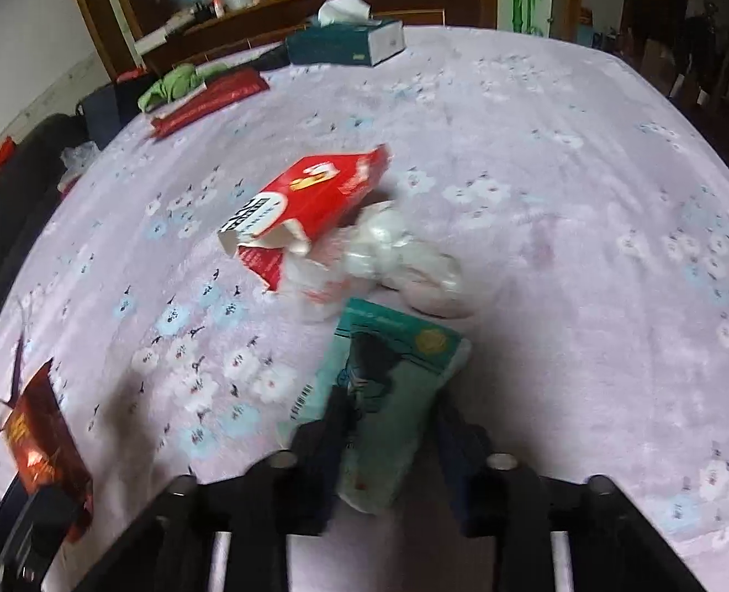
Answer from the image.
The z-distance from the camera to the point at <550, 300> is 15 cm.
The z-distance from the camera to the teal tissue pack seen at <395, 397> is 11 cm.
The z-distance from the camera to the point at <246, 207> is 15 cm.
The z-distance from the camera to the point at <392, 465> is 11 cm.
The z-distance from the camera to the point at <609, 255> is 16 cm.
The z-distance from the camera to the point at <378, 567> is 10 cm.
